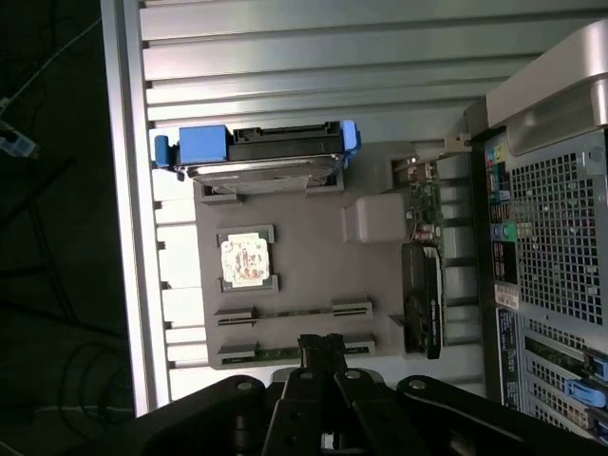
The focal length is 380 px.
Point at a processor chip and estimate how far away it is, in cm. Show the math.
Pixel: (245, 263)
Opposite edges: (243, 234), (247, 286)
Size in pixels = √((247 − 243)² + (286 − 234)²) = 52 px
Physical size ≈ 4.9 cm
Distance from the camera = focal length × physical size ÷ size in pixels = 380 × 4.9 ÷ 52 = 35.8 cm
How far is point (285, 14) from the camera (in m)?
0.37
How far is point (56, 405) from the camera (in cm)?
118.8
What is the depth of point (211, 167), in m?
0.22
